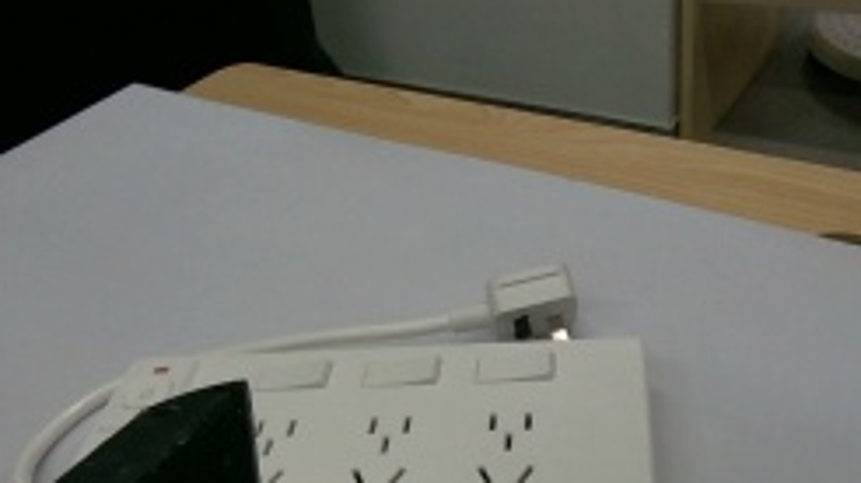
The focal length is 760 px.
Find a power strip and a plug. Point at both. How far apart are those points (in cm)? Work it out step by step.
Power strip: at (456, 456), depth ≈ 26.0 cm
Plug: at (533, 295), depth ≈ 30.7 cm
Gap across the image ≈ 6.5 cm
Depth gap = 30.7 − 26.0 = 4.7 cm
Total distance = √(gap across the image² + depth gap²) = √(6.5² + 4.7²) = 8.0 cm
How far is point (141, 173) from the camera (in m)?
0.50
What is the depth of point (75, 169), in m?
0.51
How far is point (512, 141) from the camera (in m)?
0.51
